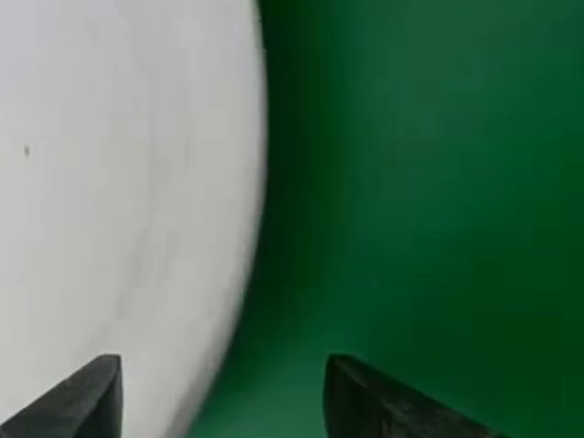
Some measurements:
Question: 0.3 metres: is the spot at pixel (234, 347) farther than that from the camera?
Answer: no

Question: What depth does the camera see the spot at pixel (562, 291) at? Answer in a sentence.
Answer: The spot at pixel (562, 291) sits about 0.124 metres away.

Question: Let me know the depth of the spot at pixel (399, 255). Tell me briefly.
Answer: Roughly 0.134 metres.

